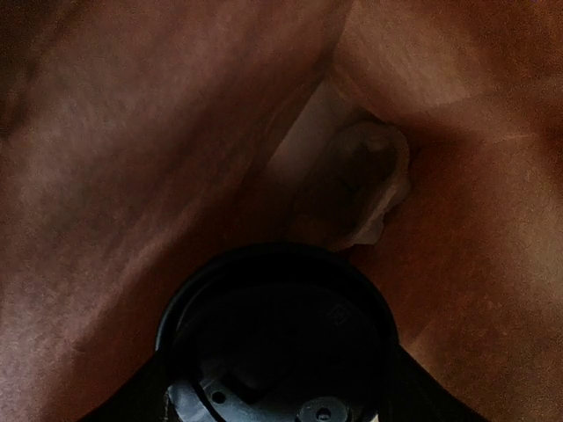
Find the distance between the spot at <212, 373> and the camera. No need to be exact.
=> roughly 8 cm
Compare the spot at <246, 365> with the spot at <399, 397>: which one is closer to the camera?
=> the spot at <399, 397>
What is the depth value of the spot at <201, 403>? No need to be exact.
=> roughly 8 cm
